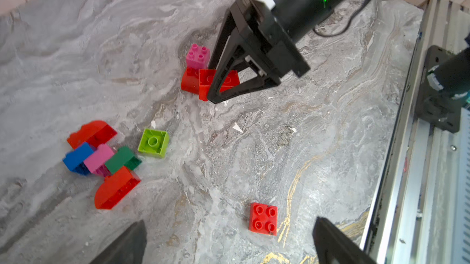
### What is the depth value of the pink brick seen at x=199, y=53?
29.8 centimeters

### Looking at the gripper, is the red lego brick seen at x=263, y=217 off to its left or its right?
right

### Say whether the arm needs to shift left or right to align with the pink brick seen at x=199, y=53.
left

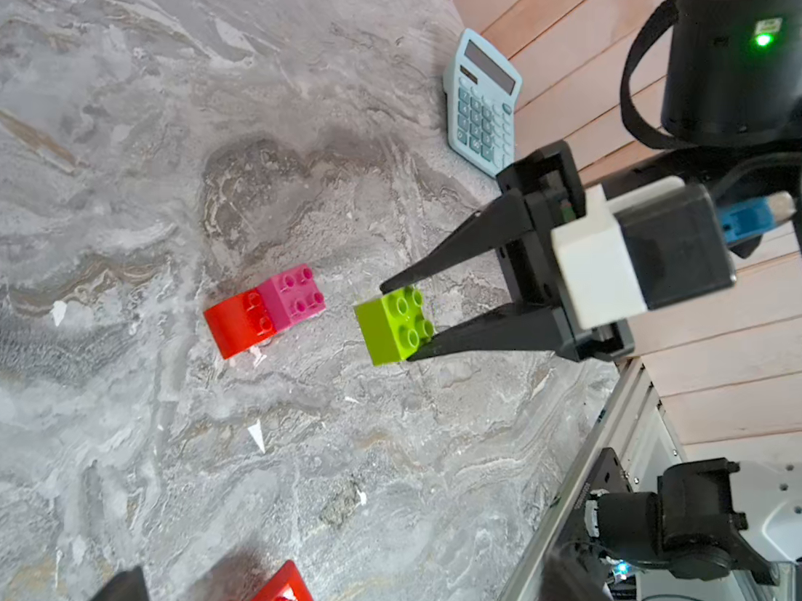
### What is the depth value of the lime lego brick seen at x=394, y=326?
24.7 centimeters

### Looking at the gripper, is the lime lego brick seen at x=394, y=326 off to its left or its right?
right

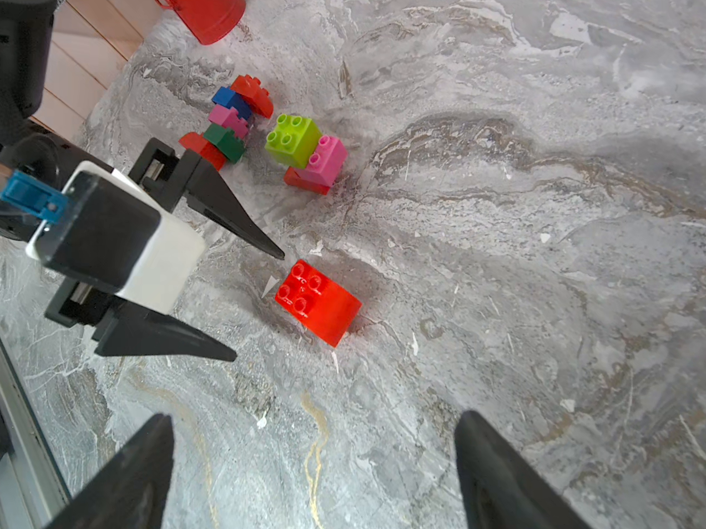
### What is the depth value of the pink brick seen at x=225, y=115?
40.0 centimeters

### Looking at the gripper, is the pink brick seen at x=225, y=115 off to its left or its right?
left

